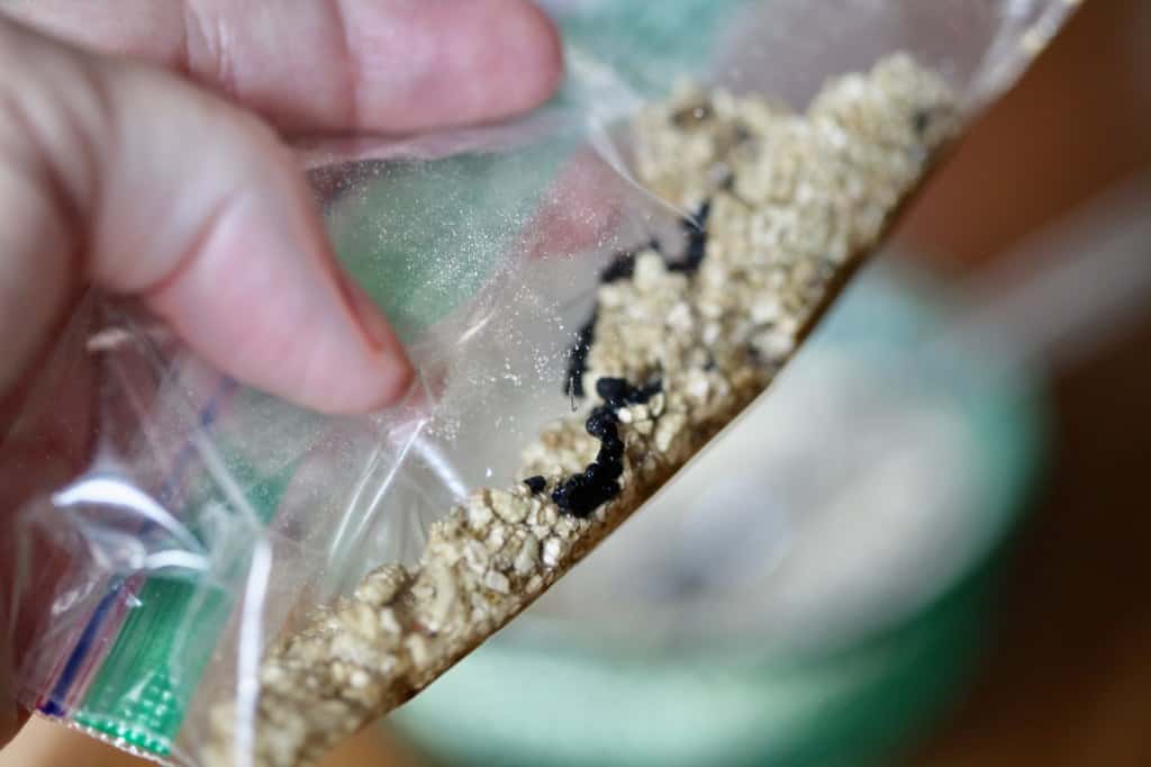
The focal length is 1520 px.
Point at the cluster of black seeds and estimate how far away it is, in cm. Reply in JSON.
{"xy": [626, 272], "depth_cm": 18.2}
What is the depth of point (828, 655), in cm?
25.7
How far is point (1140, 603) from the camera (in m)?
0.292
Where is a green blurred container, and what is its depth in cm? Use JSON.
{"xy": [750, 676], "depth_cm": 26.1}
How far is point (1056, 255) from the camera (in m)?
0.324
